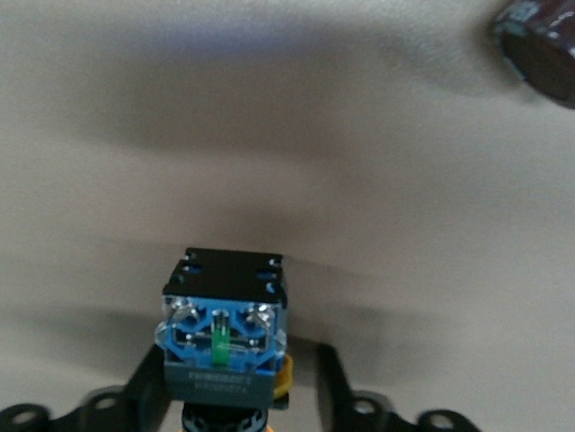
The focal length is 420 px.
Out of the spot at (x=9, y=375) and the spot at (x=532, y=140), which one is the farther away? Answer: The spot at (x=9, y=375).
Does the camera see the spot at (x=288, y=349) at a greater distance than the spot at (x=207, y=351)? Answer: Yes.
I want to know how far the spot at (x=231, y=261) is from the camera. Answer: 130 millimeters.
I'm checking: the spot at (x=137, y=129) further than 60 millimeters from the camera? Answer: Yes.
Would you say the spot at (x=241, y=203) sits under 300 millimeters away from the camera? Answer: Yes.
